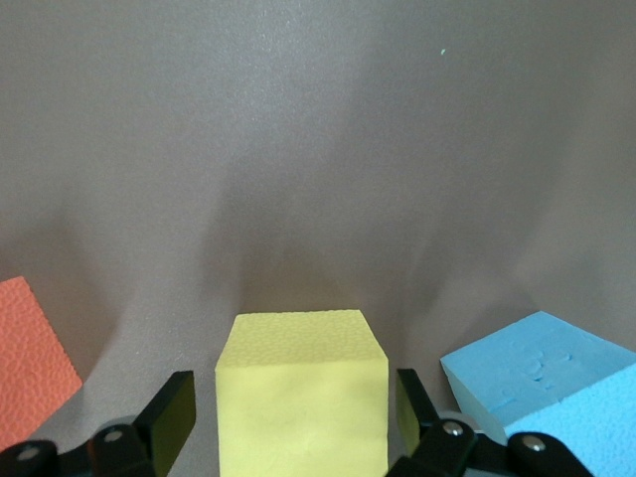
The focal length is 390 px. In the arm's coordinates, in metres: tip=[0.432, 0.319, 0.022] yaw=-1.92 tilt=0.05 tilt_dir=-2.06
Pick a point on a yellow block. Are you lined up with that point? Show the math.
Yellow block: at (303, 392)
Where the gripper would land: (295, 380)
Error right in the image ≈ 0.004 m
Error up in the image ≈ 0.013 m (measured in the arm's xy plane; from this camera angle, the point appears below the landing spot)
Image right, in the arm's axes = (cos(yaw), sin(yaw)) = (cos(-1.92), sin(-1.92)) = (-0.342, -0.940)
Image up, in the arm's axes = (-sin(yaw), cos(yaw)) = (0.940, -0.342)
Move = error right * image right + error up * image up = 0.004 * (-0.342, -0.940) + 0.013 * (0.940, -0.342) = (0.011, -0.008) m
Target = tip + move = (0.432, 0.319) + (0.011, -0.008) = (0.443, 0.311) m
Length of the move = sqrt(0.011^2 + (-0.008)^2) = 0.014 m
Lined up (within 0.02 m)? 0.014 < 0.02, so yes
